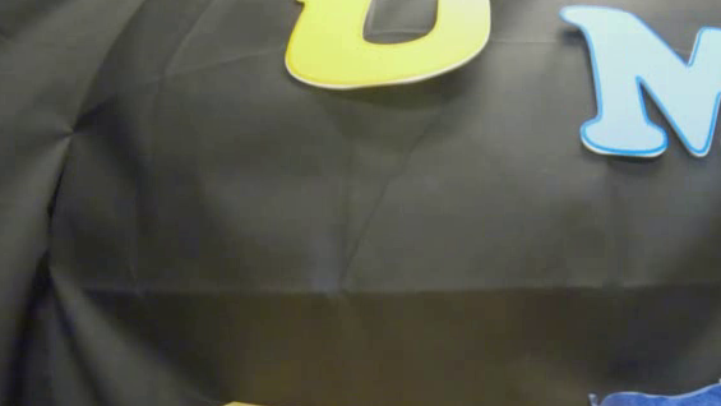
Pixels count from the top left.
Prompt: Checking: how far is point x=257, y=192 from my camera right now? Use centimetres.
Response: roughly 56.5 cm

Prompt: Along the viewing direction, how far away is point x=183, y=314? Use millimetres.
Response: roughly 561 mm

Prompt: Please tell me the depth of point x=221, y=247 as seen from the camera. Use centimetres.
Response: roughly 56.0 cm

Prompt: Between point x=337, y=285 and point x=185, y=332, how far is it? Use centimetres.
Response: roughly 26.7 cm

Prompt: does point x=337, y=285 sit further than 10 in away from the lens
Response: yes

